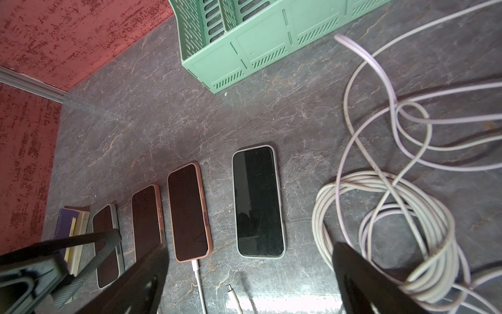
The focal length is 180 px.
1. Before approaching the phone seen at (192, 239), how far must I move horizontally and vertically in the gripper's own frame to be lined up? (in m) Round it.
Left 0.10 m, down 0.17 m
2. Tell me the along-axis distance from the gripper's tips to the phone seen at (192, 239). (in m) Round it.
0.14 m
